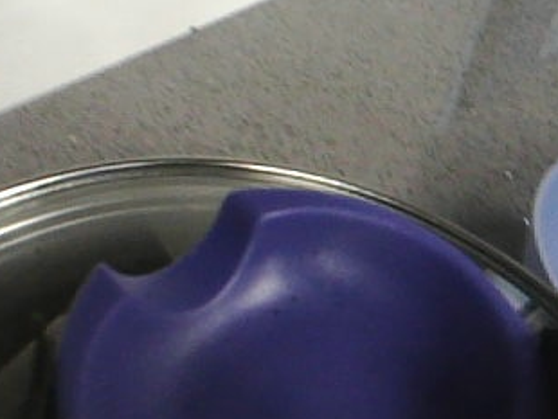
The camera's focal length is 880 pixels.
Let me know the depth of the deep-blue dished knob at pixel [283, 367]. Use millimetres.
118mm

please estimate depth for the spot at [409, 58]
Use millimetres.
506mm

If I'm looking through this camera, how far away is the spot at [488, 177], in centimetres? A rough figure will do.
44cm

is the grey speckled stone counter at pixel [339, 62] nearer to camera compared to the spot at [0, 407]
No

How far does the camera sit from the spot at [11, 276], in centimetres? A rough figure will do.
19cm

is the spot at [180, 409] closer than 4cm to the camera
No

